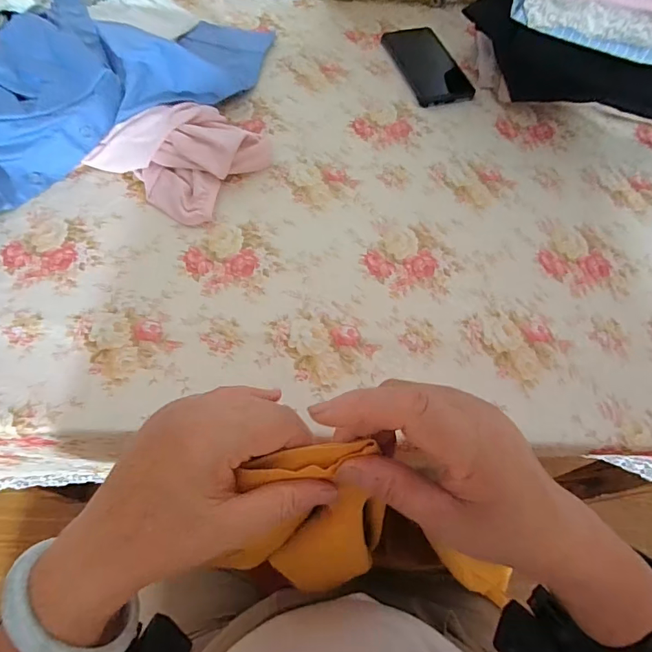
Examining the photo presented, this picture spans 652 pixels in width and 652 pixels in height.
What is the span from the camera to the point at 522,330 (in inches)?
16.50

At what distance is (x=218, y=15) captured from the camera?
0.672m

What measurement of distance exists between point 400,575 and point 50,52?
0.724m

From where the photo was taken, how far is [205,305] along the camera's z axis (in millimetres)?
426

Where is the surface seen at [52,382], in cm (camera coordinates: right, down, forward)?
(-24.7, 5.1, 39.1)

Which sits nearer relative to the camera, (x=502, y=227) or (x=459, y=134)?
(x=502, y=227)

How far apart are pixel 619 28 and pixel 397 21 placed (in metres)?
0.341

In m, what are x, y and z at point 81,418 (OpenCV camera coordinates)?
(-0.212, 0.080, 0.375)

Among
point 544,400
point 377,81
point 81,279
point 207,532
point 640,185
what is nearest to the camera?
point 207,532

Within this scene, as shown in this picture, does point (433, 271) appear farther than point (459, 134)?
No

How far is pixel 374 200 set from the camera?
0.488 meters

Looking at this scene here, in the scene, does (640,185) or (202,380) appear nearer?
(202,380)

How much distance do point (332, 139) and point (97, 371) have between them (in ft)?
1.234

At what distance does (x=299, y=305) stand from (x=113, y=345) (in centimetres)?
17.9

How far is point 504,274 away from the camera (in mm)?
448

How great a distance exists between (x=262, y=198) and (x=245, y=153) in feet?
0.175

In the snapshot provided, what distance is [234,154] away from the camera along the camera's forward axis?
47.7 cm

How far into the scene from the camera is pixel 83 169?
50.8cm

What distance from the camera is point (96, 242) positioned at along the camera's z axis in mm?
459

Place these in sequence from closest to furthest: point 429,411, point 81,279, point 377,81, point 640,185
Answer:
1. point 429,411
2. point 81,279
3. point 640,185
4. point 377,81

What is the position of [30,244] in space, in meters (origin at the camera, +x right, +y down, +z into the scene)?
(-0.311, -0.085, 0.456)

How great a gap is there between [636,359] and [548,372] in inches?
3.56

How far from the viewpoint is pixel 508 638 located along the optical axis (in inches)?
10.59
